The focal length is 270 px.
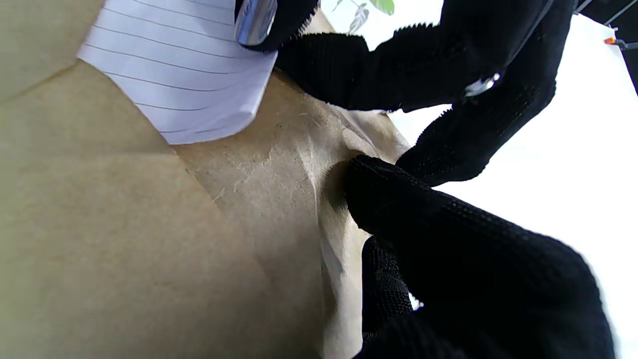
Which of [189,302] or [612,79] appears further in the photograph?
[612,79]

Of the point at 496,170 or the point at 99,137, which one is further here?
the point at 496,170

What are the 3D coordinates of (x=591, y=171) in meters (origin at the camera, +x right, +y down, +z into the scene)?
(0.606, -0.017, 0.586)

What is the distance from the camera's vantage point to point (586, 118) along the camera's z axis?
0.659m

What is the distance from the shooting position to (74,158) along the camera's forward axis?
63 mm

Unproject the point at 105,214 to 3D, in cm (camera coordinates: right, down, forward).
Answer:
(-4.7, 0.8, 6.1)

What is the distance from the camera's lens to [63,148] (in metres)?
0.063

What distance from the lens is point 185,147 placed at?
0.257 ft

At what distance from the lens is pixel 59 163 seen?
6.1 centimetres

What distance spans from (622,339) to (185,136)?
0.716 metres

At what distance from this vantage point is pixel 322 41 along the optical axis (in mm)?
82

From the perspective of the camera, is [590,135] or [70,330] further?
[590,135]

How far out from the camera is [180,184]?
0.240 ft

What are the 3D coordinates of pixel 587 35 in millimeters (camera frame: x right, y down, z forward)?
(836, -442, 814)

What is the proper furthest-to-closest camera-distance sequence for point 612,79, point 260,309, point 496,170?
point 612,79 → point 496,170 → point 260,309

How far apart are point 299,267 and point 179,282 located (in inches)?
1.29

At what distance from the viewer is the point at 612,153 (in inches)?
24.44

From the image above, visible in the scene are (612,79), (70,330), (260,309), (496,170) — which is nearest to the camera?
(70,330)

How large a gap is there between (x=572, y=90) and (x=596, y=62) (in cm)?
18.9

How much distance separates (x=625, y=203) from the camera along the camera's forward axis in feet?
1.844

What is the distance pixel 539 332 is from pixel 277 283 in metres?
0.058

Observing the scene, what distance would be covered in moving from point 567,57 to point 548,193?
19.15 inches
